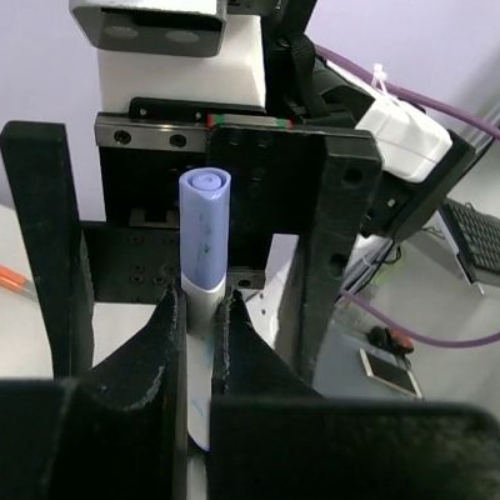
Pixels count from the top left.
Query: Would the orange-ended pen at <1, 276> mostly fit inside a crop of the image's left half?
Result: Yes
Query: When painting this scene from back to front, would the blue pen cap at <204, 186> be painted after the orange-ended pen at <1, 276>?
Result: Yes
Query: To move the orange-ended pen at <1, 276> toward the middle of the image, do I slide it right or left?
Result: Right
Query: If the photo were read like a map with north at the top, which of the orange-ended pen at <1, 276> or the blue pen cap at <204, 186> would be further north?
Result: The blue pen cap
